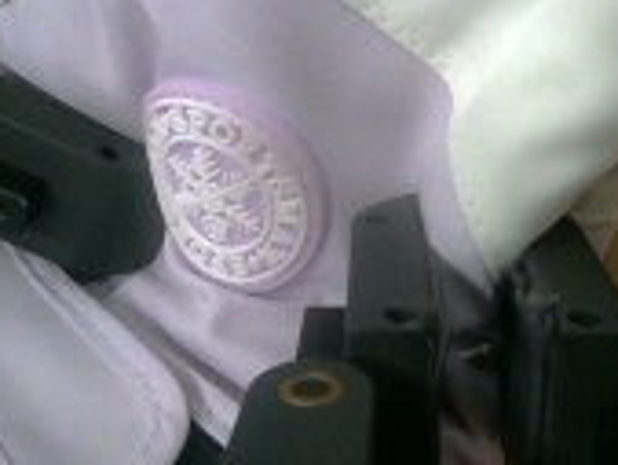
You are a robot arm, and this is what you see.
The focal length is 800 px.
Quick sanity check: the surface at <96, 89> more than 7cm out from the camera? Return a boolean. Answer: true
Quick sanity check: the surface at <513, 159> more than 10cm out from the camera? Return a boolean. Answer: false
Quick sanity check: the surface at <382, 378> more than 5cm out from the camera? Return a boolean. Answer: true
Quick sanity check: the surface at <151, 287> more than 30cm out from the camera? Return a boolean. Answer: false
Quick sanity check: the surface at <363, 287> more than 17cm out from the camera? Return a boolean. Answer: false
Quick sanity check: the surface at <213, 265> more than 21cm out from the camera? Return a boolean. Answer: false
